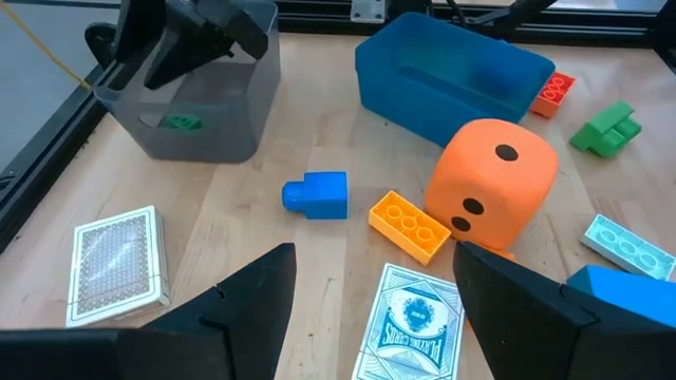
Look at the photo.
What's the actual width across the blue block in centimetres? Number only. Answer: 5.9
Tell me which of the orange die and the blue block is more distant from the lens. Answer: blue block
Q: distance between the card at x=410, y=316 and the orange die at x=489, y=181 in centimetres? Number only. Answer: 11.3
